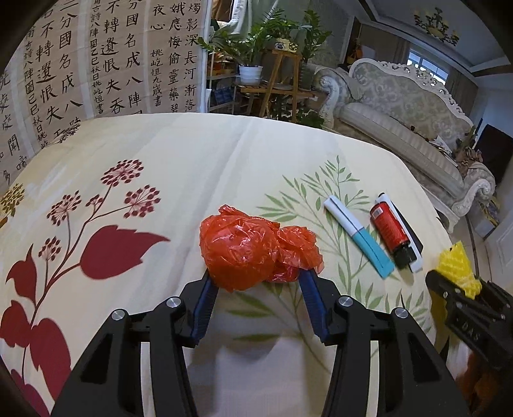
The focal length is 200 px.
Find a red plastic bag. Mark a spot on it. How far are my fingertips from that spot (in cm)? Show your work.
Where the fingertips would meet: pixel (258, 267), depth ≈ 13.1 cm
Red plastic bag: pixel (244, 251), depth ≈ 9.3 cm
Ahead = object depth − fingertip depth = 9.3 − 13.1 = -3.8 cm
Right of the fingertips ≈ -0.7 cm
Down from the fingertips ≈ -1.8 cm
Straight-line distance = √(ahead² + right² + down²) = √((-3.8)² + (-0.7)² + (-1.8)²) = 4.3 cm
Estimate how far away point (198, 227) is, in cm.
15.3
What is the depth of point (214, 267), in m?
0.093
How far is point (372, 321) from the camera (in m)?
0.063
